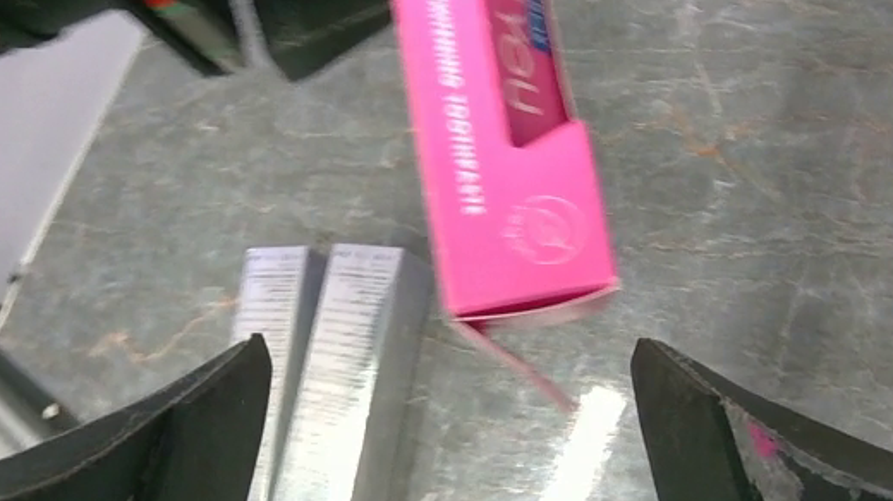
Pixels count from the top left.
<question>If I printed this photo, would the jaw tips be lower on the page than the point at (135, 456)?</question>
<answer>No.</answer>
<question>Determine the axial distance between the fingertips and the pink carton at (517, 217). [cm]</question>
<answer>0.8 centimeters ahead.</answer>
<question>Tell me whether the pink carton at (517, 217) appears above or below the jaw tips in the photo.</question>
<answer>The pink carton at (517, 217) appears above the jaw tips in the photo.</answer>
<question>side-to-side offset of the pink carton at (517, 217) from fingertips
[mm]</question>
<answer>Around 13 millimeters right.</answer>
